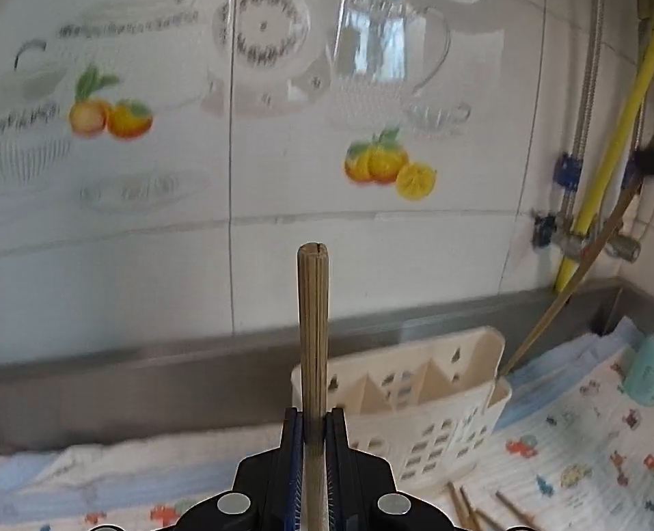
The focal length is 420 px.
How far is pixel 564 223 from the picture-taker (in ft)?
1.480

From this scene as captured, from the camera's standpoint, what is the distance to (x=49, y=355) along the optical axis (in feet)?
1.051

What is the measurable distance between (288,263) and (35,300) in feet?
0.759

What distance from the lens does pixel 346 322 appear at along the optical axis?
42.5 centimetres

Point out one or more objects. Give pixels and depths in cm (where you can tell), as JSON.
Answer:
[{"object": "wooden chopstick", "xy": [314, 344]}, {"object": "white perforated utensil basket", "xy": [421, 413], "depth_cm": 27.6}, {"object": "cloth", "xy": [620, 474], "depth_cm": 36.0}]

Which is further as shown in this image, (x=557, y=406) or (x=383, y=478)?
(x=557, y=406)

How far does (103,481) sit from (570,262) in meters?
0.629

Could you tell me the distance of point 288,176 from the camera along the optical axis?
0.349m

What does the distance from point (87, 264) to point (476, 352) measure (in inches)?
13.92

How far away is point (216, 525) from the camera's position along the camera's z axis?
68 millimetres

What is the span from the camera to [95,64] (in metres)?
0.251

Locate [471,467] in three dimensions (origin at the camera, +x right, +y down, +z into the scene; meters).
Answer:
(0.149, 0.200, 0.373)

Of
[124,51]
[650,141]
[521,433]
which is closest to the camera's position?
[124,51]

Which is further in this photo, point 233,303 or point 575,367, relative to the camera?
point 575,367

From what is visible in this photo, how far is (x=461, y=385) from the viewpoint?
1.235ft

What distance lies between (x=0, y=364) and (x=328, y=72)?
1.294 ft

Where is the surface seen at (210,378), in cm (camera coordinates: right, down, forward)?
(-10.7, 10.3, 36.6)

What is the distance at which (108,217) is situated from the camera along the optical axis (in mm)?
302
